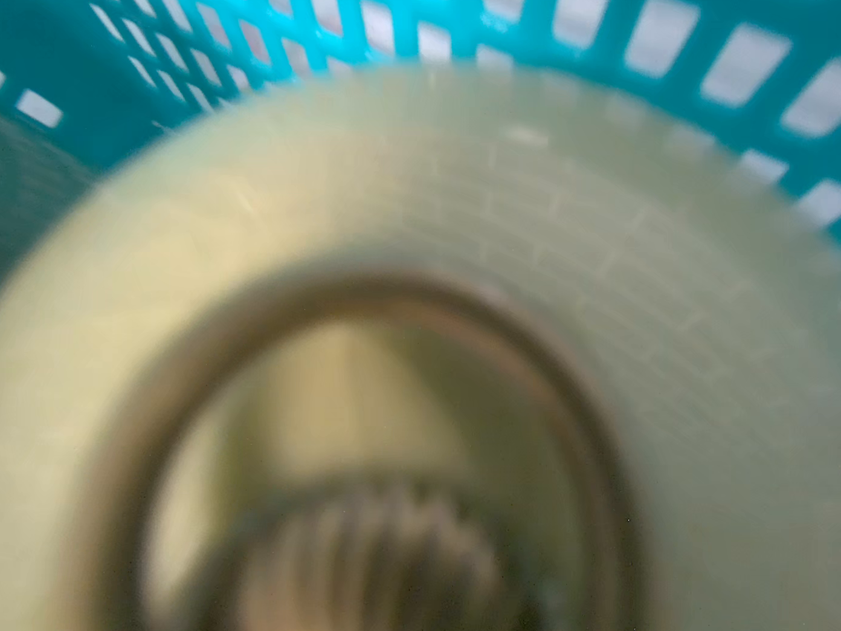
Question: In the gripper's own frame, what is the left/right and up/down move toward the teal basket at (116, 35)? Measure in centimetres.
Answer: The in-plane displacement from the gripper axis to the teal basket at (116, 35) amounts to 8.9 cm to the left and 9.7 cm up.

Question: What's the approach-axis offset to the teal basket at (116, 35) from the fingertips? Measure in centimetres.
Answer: Something like 5.9 cm.

